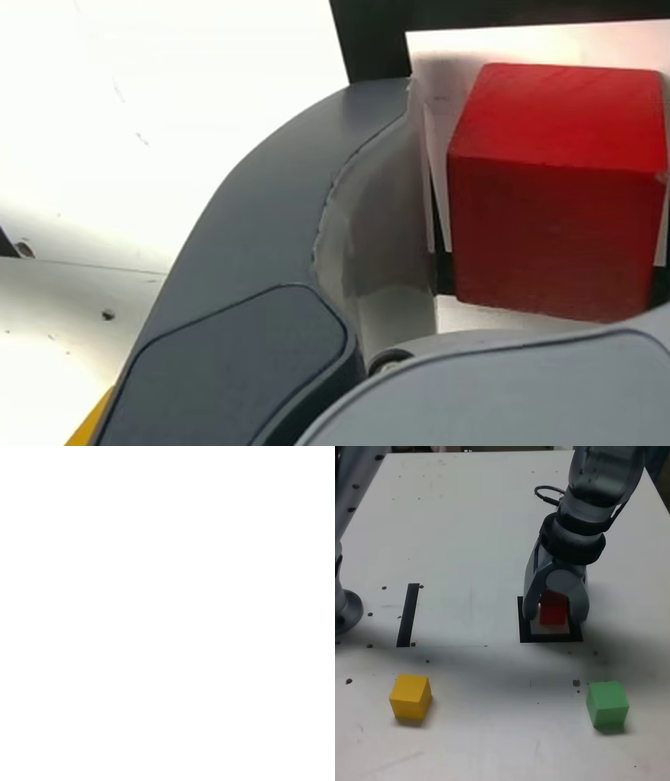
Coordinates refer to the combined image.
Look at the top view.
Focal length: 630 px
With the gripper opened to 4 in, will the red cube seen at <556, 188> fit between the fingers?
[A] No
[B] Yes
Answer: [B] Yes
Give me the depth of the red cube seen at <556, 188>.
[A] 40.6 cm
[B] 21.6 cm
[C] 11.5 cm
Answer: [C] 11.5 cm
